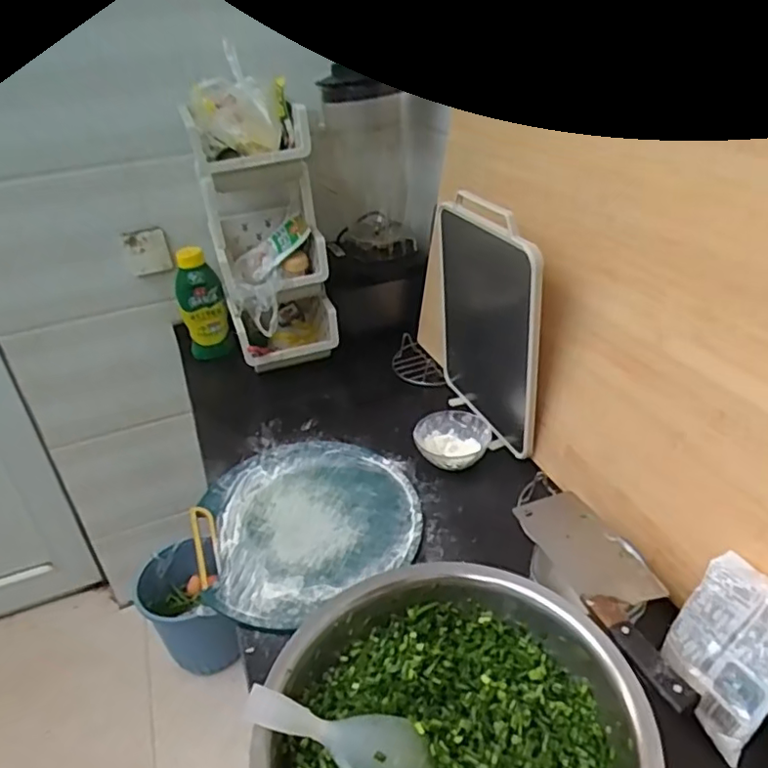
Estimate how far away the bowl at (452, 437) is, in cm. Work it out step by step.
Endpoints: (412, 436), (493, 436)
Actual span ≈ 13.1 cm
Apparent span = 493 - 412 = 81 px
Focal length ≈ 610 px
Depth = focal length × actual span / apparent span = 610 × 13.1 / 81 = 98.7 cm
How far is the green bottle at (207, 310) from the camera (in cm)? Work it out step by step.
Endpoints: (184, 246), (216, 358)
Actual span ≈ 25.5 cm
Apparent span = √((216 - 184)² + (358 - 246)²) = 116 px
Depth = focal length × actual span / apparent span = 610 × 25.5 / 116 = 134.1 cm
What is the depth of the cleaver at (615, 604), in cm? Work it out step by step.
Endpoints: (520, 527), (696, 693)
Actual span ≈ 26.2 cm
Apparent span = √((696 - 520)² + (693 - 527)²) = 242 px
Depth = focal length × actual span / apparent span = 610 × 26.2 / 242 = 66.0 cm
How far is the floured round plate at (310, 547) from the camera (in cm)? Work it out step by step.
Endpoints: (198, 505), (421, 503)
Actual span ≈ 33.3 cm
Apparent span = √((421 - 198)² + (505 - 503)²) = 223 px
Depth = focal length × actual span / apparent span = 610 × 33.3 / 223 = 91.1 cm
